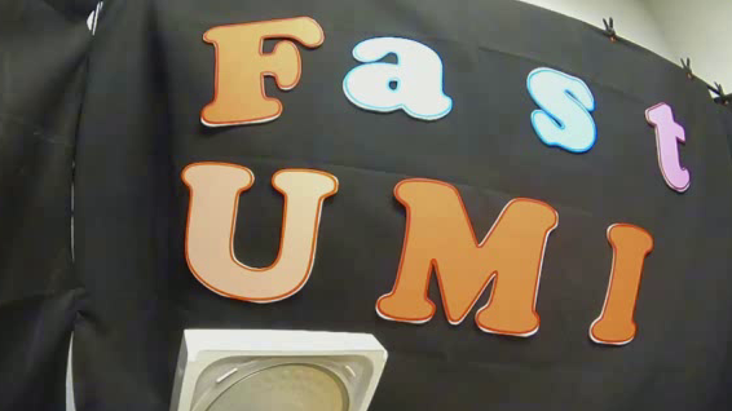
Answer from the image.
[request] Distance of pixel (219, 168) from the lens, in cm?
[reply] In camera coordinates, pixel (219, 168) has a depth of 85.6 cm.
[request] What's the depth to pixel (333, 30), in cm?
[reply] The range from the camera to pixel (333, 30) is 92.9 cm.
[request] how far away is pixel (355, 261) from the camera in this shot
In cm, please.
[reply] The camera is separated from pixel (355, 261) by 82.3 cm.
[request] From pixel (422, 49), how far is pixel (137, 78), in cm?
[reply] The segment joining pixel (422, 49) and pixel (137, 78) has a length of 70.0 cm.
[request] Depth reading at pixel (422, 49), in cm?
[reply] The distance between the lens and pixel (422, 49) is 92.2 cm.
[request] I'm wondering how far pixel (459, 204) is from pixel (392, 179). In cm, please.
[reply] The distance of pixel (392, 179) from pixel (459, 204) is about 14.9 cm.
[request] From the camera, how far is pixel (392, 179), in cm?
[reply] The distance between the lens and pixel (392, 179) is 85.5 cm.
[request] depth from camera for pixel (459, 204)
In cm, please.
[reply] Pixel (459, 204) sits 83.8 cm from the camera.
